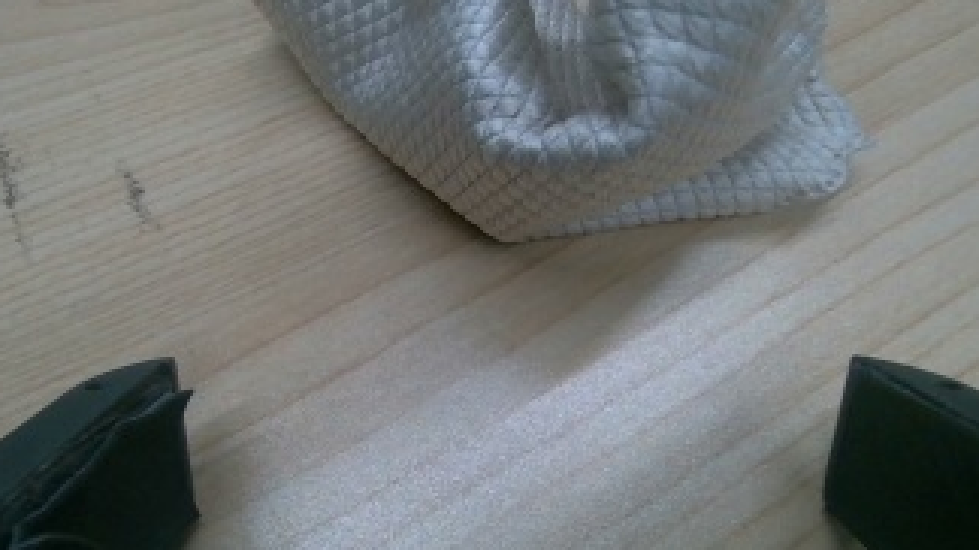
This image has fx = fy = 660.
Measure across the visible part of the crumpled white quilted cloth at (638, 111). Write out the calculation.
Real size: about 9.6 cm
Opposite edges: (333, 111), (847, 111)
Size in pixels = 847 - 333 = 514 px
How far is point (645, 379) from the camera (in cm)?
10.6
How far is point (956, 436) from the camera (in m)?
0.066
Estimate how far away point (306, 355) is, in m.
0.108
